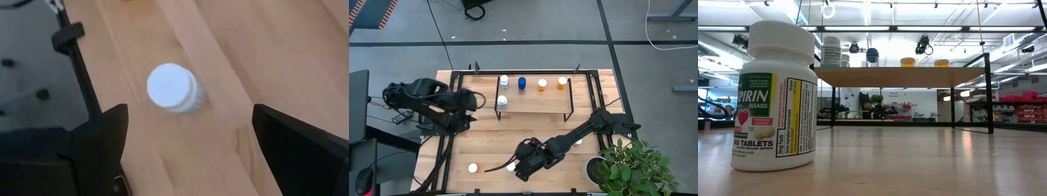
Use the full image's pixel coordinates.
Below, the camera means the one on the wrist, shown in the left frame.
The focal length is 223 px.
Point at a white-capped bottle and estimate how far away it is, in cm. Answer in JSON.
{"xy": [172, 88], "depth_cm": 21.3}
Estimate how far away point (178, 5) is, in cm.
33.4
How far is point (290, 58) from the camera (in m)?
0.278
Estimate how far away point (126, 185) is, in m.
0.289
